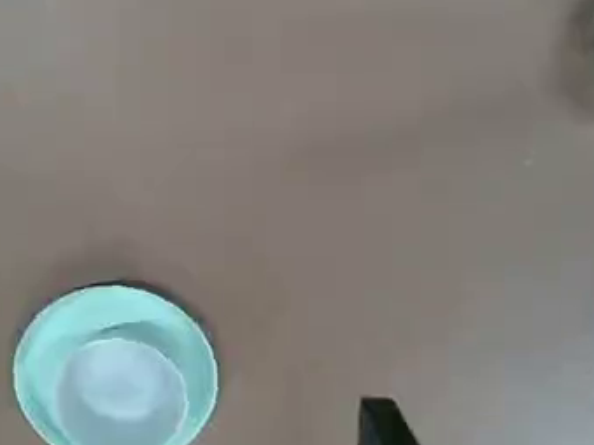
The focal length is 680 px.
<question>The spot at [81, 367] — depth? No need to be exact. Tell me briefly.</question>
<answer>Looks like 619 mm.</answer>
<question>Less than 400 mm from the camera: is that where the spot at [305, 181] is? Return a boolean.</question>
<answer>false</answer>
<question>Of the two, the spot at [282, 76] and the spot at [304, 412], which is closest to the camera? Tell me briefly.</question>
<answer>Closer: the spot at [282, 76]</answer>
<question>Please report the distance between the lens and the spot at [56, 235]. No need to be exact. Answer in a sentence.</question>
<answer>I'd say 590 mm.</answer>
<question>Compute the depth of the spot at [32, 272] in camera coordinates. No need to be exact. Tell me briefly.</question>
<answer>Estimated at 597 mm.</answer>
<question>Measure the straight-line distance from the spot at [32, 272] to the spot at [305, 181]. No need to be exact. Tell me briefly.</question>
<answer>Approximately 261 mm.</answer>
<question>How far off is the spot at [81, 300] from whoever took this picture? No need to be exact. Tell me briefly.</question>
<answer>Somewhere near 600 mm.</answer>
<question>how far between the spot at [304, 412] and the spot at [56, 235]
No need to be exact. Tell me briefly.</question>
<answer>Close to 289 mm.</answer>
